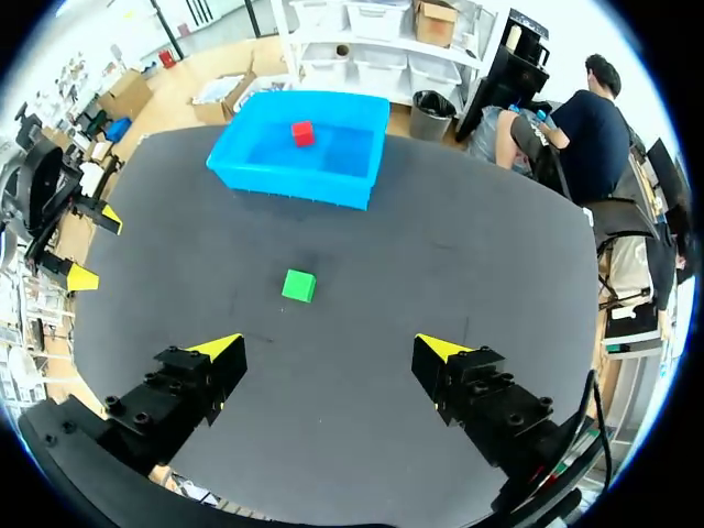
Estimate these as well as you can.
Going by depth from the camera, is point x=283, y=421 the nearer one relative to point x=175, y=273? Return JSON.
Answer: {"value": true}
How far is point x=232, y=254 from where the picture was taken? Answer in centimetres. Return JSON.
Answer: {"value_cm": 29.5}
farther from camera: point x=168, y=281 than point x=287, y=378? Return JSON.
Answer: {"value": true}
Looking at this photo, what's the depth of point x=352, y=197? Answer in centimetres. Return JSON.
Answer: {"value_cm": 27.7}
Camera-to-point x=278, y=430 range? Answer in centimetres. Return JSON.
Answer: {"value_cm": 22.9}
